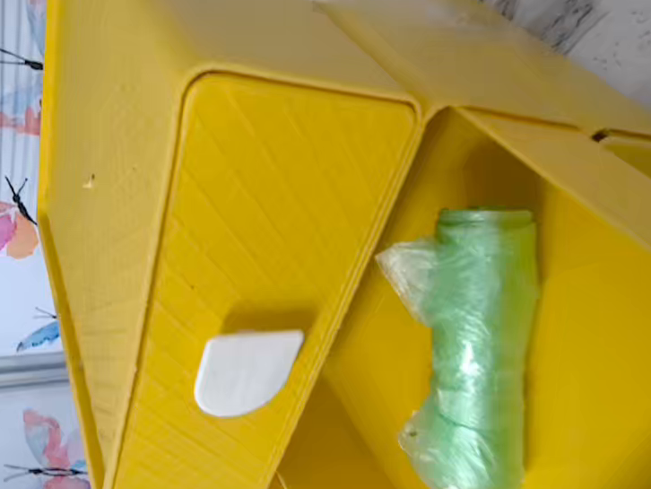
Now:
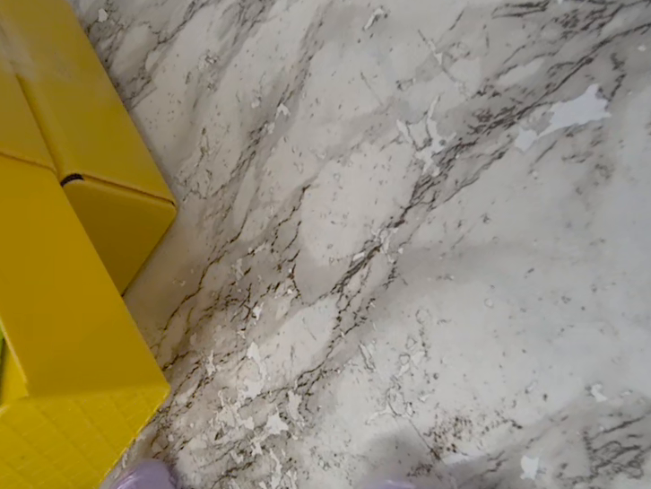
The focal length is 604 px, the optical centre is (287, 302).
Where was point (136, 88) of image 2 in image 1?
[567, 27]
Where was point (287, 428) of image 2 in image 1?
out of view
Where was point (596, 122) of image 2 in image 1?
out of view
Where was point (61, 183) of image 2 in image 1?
[598, 143]
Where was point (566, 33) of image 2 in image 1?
out of view
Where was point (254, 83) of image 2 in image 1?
out of view
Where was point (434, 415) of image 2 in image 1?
out of view
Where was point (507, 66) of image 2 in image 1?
out of view
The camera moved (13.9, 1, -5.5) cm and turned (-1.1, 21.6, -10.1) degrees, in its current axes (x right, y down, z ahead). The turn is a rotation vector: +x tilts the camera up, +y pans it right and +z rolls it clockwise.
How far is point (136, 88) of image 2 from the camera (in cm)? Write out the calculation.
Match in image 1: (567, 27)
Lens distortion: small, but non-square pixels can throw off triangulation
Estimated depth ≈ 39.2 cm
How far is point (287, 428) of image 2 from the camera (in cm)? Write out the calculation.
Match in image 1: out of view, so can't triangulate
Estimated depth ≈ 29.4 cm
